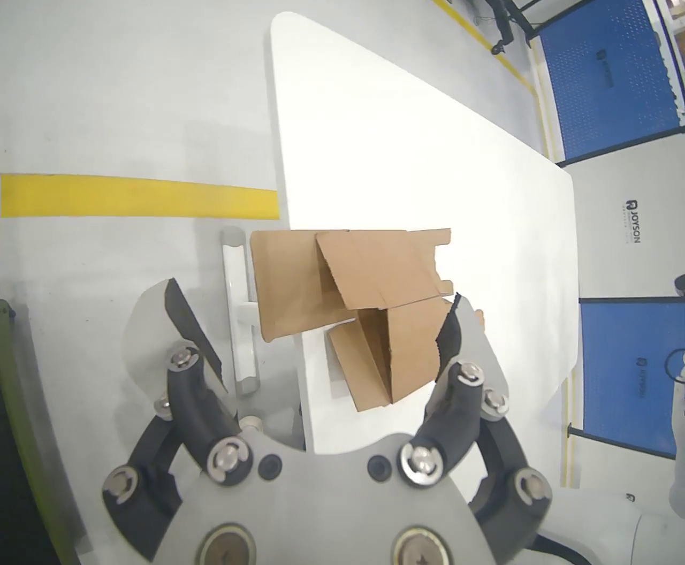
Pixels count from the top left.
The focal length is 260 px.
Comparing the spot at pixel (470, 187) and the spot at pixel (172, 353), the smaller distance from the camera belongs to the spot at pixel (172, 353).
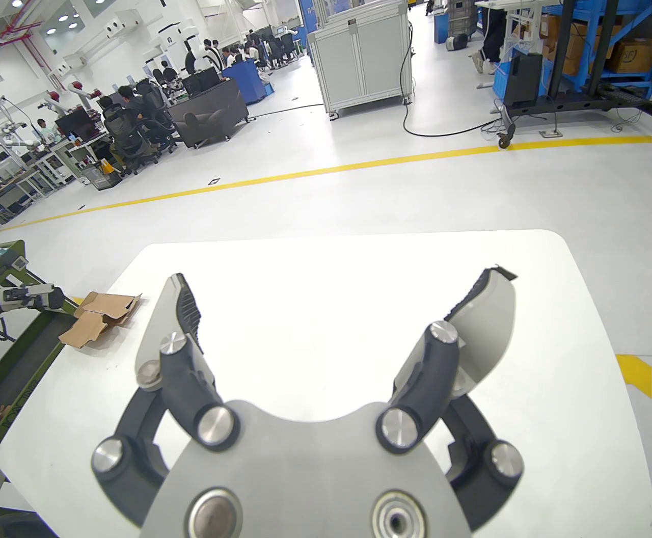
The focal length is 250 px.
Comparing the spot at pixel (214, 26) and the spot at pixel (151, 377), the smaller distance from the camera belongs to the spot at pixel (151, 377).
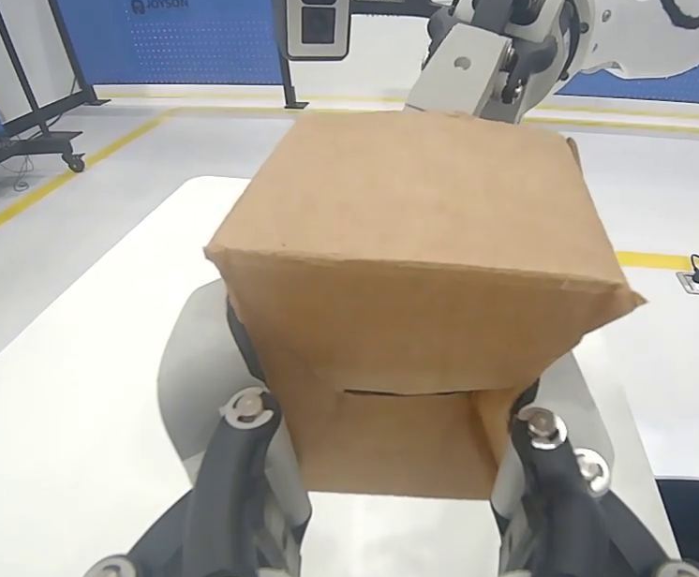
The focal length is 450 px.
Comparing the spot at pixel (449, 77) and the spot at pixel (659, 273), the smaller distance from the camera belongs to the spot at pixel (449, 77).
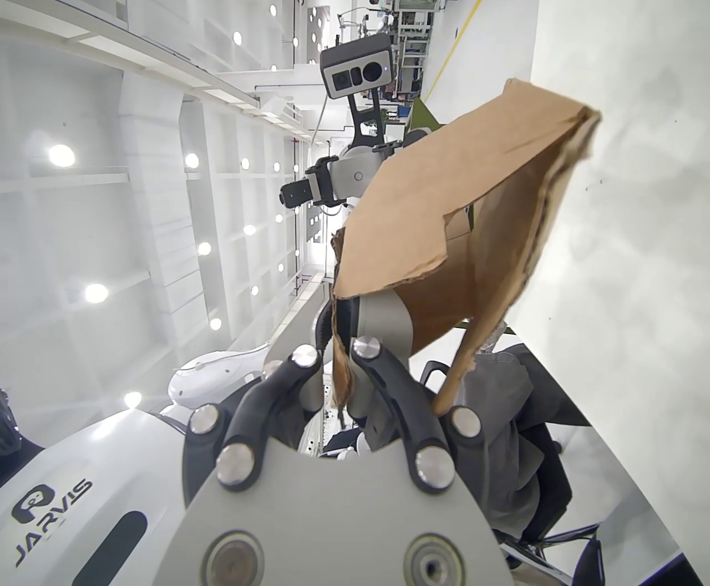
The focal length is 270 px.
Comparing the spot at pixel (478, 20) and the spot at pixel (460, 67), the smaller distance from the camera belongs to the spot at pixel (478, 20).
